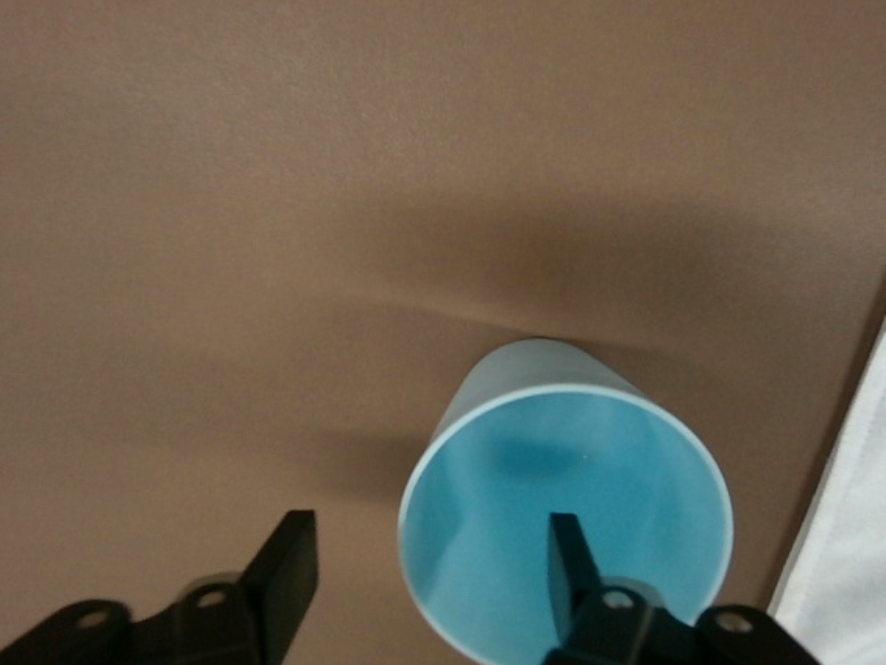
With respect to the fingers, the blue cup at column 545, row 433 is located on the right.
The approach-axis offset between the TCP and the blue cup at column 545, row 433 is 5.8 centimetres.
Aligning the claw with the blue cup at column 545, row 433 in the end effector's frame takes 3.8 centimetres to the right and 2.1 centimetres up.
